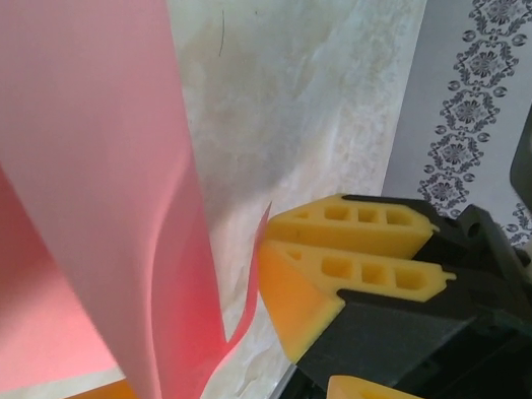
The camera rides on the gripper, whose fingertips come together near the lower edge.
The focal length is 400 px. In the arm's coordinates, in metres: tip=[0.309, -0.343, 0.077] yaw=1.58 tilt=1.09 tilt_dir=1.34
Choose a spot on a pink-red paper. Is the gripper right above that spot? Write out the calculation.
Pink-red paper: at (68, 83)
Where the gripper would land: (75, 307)
Error right in the image ≈ 0.018 m
Error up in the image ≈ 0.058 m
Image right, in the arm's axes = (cos(yaw), sin(yaw)) = (cos(1.58), sin(1.58)) = (-0.009, 1.000)
Image up, in the arm's axes = (-sin(yaw), cos(yaw)) = (-1.000, -0.009)
Move = error right × image right + error up × image up = 0.018 × (-0.009, 1.000) + 0.058 × (-1.000, -0.009) = (-0.058, 0.017) m
Goal = tip + move = (0.309, -0.343) + (-0.058, 0.017) = (0.251, -0.326) m
Distance to move = √((-0.058)² + 0.017²) = 0.060 m
Lined up (within 0.02 m)? 0.060 ≥ 0.02, so no
